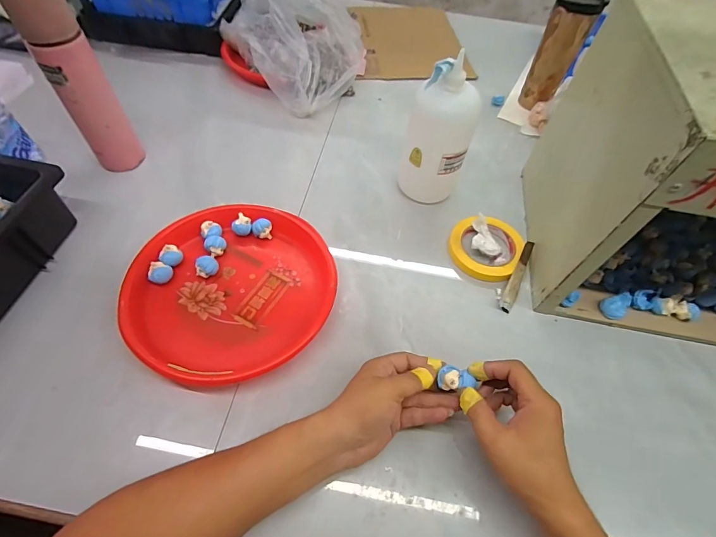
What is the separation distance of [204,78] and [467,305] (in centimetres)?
66.5

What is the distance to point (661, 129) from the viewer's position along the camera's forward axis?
0.322 metres

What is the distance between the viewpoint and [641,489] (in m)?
0.393

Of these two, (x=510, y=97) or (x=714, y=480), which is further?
(x=510, y=97)

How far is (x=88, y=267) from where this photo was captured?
49.3 cm

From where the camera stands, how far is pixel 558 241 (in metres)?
0.473

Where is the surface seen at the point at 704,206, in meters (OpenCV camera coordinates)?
(0.298, -0.053, 0.321)

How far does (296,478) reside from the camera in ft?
1.084

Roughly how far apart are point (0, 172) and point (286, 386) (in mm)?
492

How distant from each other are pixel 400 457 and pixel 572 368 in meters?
0.245

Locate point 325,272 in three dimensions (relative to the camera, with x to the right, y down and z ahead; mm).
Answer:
(-44, 6, 494)

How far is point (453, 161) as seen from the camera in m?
0.532

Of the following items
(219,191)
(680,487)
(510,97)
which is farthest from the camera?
(510,97)

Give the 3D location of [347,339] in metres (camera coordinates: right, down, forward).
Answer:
(-0.014, 0.089, 0.466)

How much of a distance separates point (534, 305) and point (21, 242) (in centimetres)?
64.6

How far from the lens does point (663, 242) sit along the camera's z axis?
55.1 cm

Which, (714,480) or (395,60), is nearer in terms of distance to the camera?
(714,480)

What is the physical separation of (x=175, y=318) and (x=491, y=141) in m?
0.603

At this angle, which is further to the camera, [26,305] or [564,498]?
[26,305]

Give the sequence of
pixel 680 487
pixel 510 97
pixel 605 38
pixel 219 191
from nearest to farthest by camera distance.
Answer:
pixel 680 487, pixel 605 38, pixel 219 191, pixel 510 97

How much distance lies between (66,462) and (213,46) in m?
0.761

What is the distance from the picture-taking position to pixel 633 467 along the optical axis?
0.407 metres

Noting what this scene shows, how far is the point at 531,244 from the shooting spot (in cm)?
54.0
